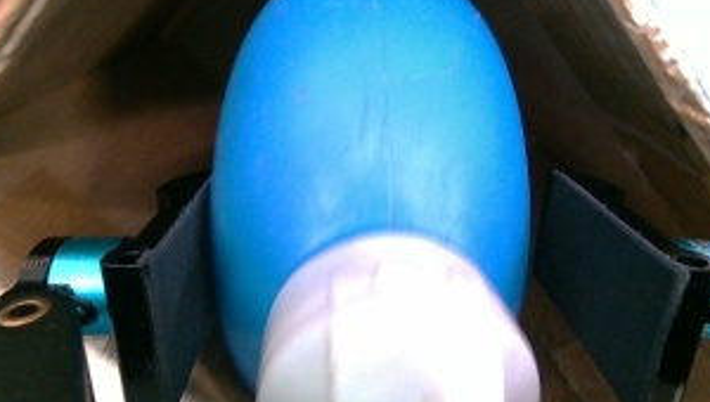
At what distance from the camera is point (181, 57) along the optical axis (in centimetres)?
21.4

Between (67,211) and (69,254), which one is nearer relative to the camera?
(69,254)

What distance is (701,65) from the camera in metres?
0.242

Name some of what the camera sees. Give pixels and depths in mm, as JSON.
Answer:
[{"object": "blue bottle", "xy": [370, 128], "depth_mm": 76}, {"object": "white cap", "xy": [394, 365], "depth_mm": 59}]

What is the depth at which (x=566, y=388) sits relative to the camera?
13.8cm

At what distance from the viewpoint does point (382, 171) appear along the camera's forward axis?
0.242ft

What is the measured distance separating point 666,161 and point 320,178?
0.061m

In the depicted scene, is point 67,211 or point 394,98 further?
point 67,211

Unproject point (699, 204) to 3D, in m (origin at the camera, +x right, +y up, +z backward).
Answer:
(0.058, -0.001, -0.089)

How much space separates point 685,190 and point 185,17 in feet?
0.639

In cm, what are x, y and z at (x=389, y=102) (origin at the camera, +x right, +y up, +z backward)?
(0.5, 1.5, -7.7)

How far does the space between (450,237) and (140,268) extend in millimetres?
43

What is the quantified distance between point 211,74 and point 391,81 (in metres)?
0.165

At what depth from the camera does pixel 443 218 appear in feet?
0.243

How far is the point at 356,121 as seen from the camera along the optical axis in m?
0.076

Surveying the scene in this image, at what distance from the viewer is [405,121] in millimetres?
76

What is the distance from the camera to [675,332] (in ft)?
0.239
